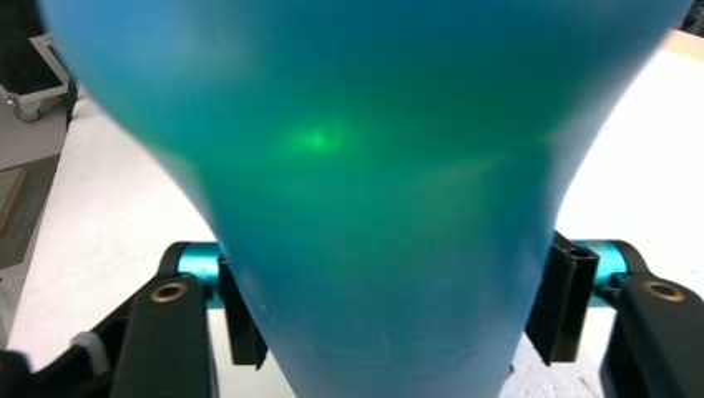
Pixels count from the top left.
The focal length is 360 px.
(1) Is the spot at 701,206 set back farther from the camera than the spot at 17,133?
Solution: No
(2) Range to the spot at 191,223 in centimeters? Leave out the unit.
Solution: 22.9
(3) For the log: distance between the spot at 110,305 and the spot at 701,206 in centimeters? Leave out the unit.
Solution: 32.2
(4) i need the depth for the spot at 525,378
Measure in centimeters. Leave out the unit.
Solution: 14.4
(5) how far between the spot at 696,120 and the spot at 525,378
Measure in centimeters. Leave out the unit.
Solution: 22.6
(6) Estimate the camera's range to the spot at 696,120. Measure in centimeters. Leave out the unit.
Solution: 24.1
